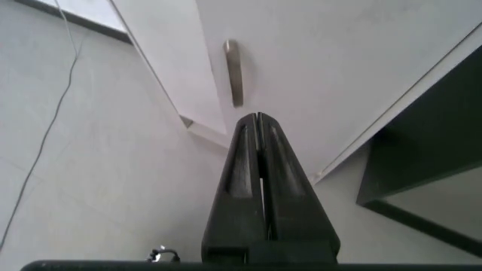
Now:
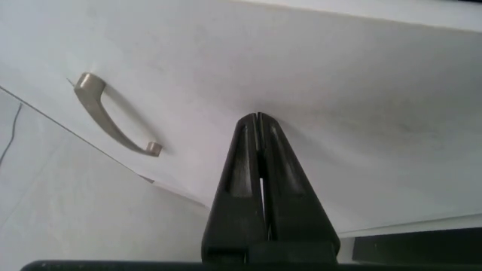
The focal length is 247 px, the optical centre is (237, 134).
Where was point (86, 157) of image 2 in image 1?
[133, 102]
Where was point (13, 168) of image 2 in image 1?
[72, 106]
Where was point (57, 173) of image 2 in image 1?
[108, 113]
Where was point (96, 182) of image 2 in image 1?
[140, 123]
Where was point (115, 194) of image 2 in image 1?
[157, 133]
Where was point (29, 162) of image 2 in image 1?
[85, 103]
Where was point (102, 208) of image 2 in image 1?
[146, 144]
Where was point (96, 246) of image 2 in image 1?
[139, 172]
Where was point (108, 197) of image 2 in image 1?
[151, 135]
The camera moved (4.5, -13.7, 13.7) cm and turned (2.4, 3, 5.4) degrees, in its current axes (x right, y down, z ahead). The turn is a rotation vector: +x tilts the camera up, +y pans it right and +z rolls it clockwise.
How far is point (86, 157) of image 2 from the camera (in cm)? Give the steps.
In image 1: (133, 102)
Lens distortion: small
Corrected for the turn = (133, 102) rotated by (-2.4, -3, -5.4) degrees = (116, 123)
Parallax in y = 123 − 157 = -34 px
Pixels from centre = 123 − 134 = -11 px
Depth = (focal length × move down − pixels from centre × move ahead) / parallax = (247 × (-13.7) − (-11) × 13.7) / (-34) = (-3383.9 − (-150.7)) / (-34) = -3233.2 / (-34) = 95.1 cm
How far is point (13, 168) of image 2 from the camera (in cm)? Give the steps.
In image 1: (72, 106)
Lens distortion: small
Corrected for the turn = (72, 106) rotated by (-2.4, -3, -5.4) degrees = (52, 132)
Parallax in x = 52 − 13 = 39 px
Pixels from centre = 52 − 237 = -185 px
Depth = (focal length × move right − pixels from centre × move ahead) / parallax = (247 × 4.5 − (-185) × 13.7) / 39 = (1111.5 − (-2534.5)) / 39 = 3646 / 39 = 93.5 cm
